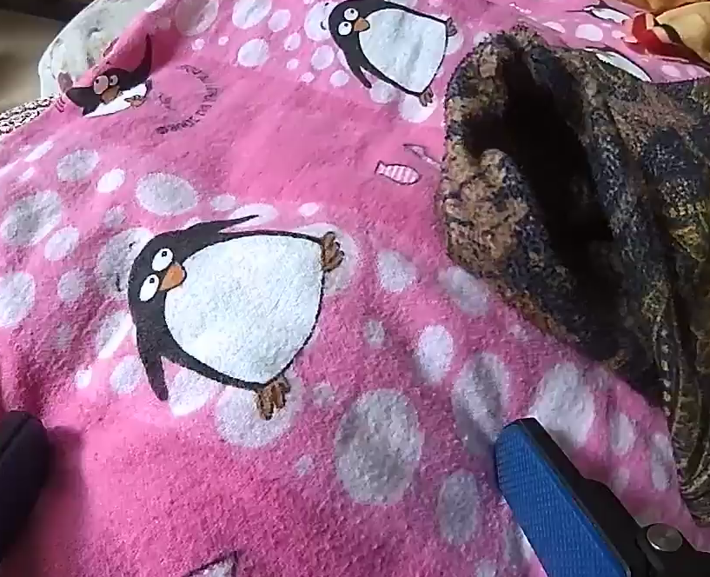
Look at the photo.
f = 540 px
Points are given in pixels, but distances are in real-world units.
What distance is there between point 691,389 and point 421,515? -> 3.2 inches
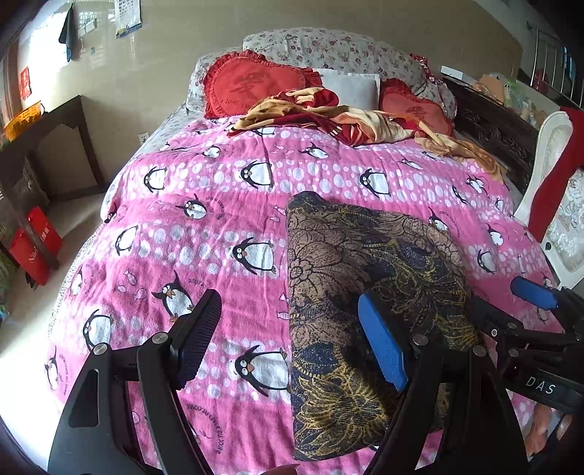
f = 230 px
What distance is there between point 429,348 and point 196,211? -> 11.9 inches
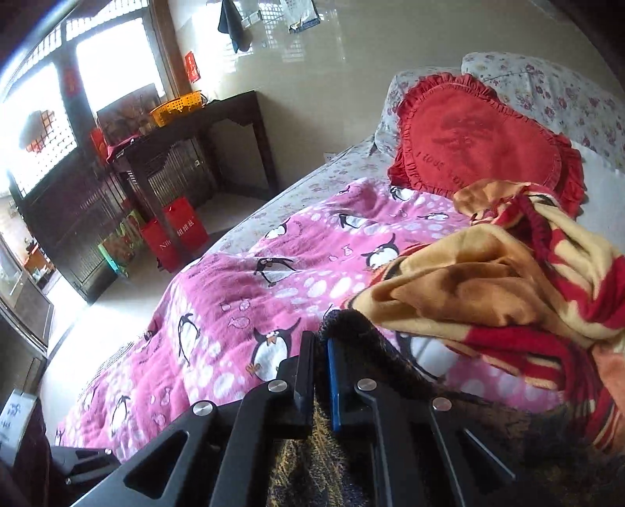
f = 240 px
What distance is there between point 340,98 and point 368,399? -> 46.5 inches
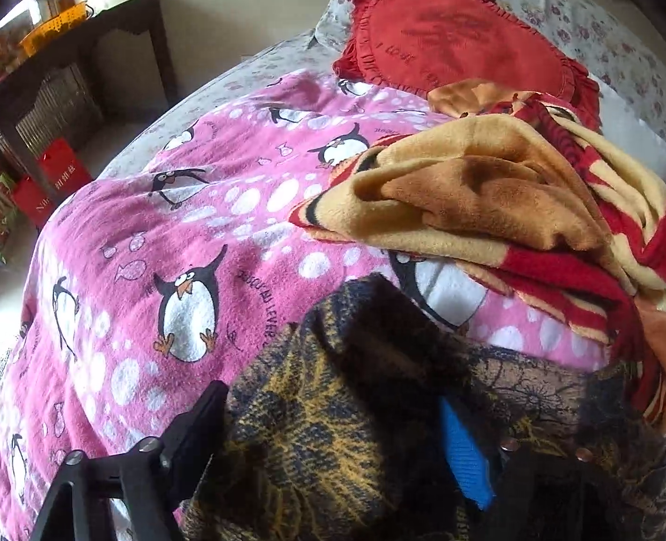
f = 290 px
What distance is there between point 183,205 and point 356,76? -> 14.2 inches
